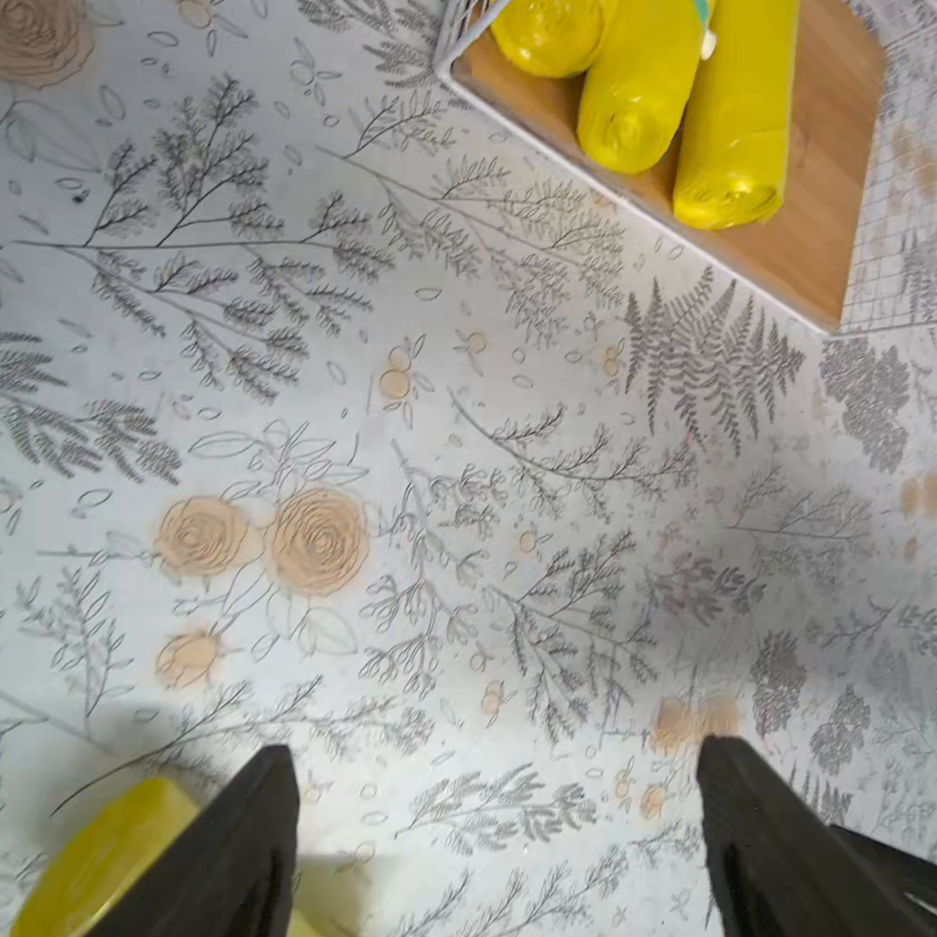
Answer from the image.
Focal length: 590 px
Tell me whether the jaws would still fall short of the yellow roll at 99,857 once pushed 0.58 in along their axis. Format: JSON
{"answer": true}

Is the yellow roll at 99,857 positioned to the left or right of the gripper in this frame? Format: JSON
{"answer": "left"}

